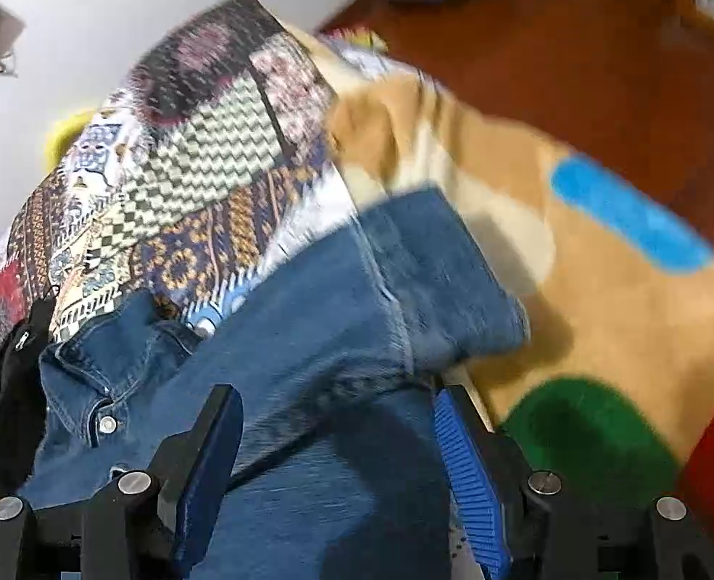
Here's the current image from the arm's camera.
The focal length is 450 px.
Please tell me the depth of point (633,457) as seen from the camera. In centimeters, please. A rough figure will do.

Estimated at 13cm.

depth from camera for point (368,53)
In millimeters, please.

About 615mm.

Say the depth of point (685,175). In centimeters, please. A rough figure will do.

Close to 67cm.

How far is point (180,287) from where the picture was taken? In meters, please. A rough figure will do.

Looks like 0.39m.

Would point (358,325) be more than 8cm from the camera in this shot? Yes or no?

Yes.

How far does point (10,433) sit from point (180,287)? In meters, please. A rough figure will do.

Best guess: 0.31m.

